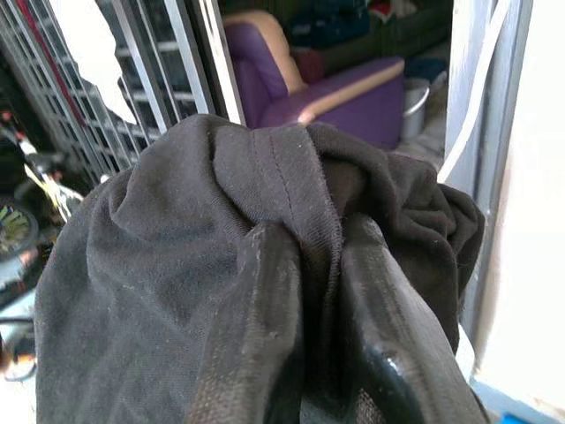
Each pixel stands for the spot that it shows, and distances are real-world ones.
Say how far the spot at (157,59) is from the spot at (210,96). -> 191 mm
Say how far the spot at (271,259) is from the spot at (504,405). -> 988 mm
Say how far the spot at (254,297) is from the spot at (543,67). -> 560 mm
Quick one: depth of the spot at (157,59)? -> 1023 mm
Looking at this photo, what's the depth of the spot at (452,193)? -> 140 mm
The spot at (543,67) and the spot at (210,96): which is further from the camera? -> The spot at (210,96)
